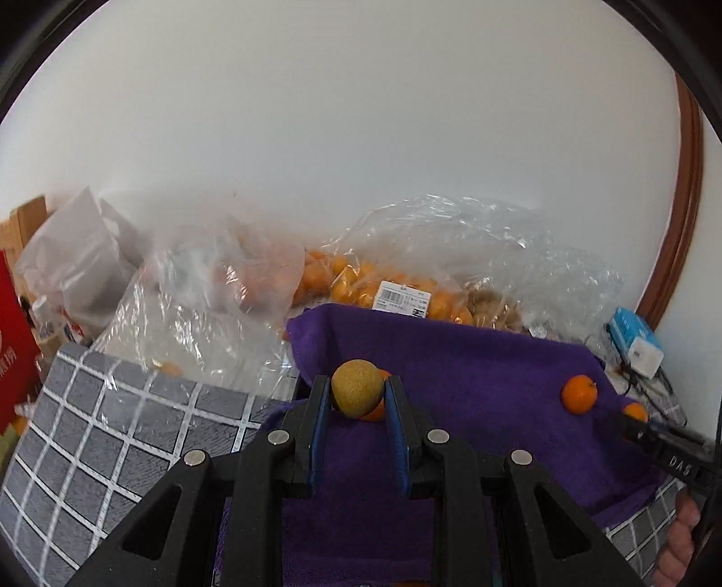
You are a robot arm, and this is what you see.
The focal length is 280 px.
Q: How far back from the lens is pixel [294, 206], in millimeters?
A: 357 millimeters
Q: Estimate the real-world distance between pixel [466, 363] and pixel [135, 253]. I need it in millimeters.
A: 561 millimeters
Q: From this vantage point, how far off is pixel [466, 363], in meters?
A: 0.254 meters
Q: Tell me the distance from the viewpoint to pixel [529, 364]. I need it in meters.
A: 0.258 meters
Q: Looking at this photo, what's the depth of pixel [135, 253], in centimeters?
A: 38.6 centimeters
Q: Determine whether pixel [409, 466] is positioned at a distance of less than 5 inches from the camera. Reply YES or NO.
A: YES
